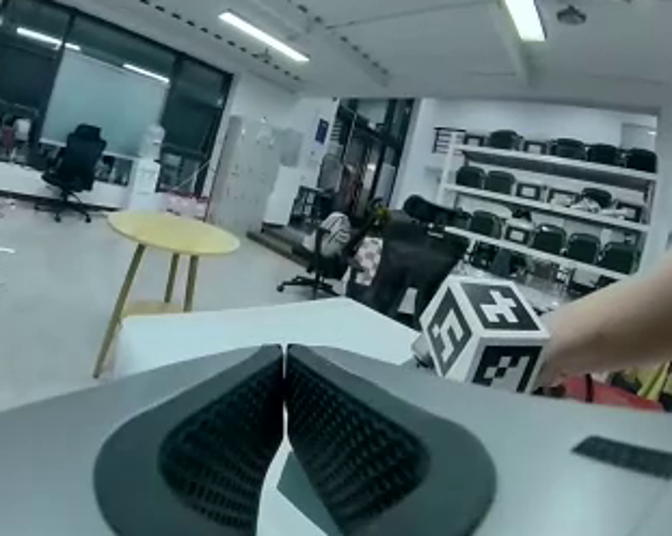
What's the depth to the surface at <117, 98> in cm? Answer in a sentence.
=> I'd say 345 centimeters.
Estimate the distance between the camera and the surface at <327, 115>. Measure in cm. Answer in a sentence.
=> I'd estimate 519 centimeters.
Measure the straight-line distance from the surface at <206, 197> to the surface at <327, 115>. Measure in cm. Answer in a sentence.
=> My estimate is 251 centimeters.
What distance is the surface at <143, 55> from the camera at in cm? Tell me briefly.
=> 345 centimeters from the camera.
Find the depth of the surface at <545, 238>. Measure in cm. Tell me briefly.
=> Looks like 288 centimeters.
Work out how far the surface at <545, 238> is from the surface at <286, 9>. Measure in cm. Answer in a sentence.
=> I get 342 centimeters.
